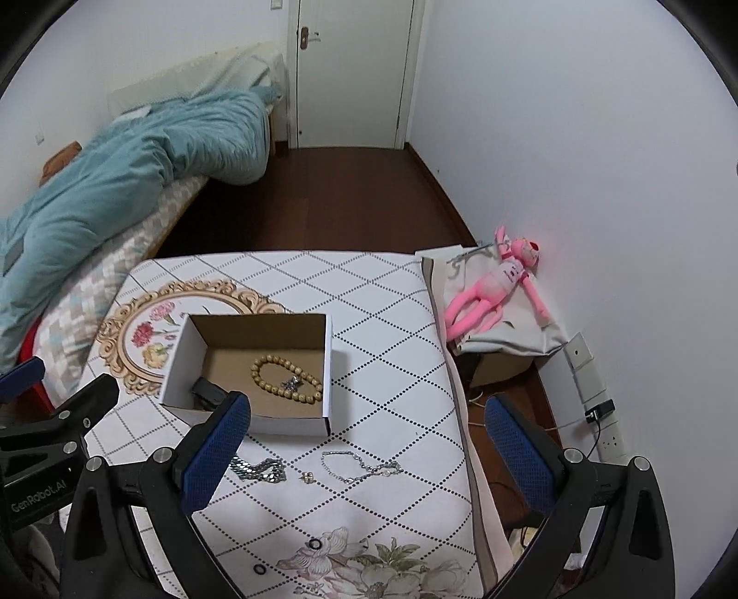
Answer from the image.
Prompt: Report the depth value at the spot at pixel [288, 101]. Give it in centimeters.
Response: 161.2 centimeters.

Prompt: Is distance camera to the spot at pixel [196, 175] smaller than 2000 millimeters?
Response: Yep.

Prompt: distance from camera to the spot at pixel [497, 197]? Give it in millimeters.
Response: 918 millimeters.

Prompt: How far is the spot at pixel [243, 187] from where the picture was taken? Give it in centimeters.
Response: 148.9 centimeters.

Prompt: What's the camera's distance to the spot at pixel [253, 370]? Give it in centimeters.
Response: 32.4 centimeters.

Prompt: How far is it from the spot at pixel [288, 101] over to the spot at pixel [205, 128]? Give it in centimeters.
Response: 116.5 centimeters.

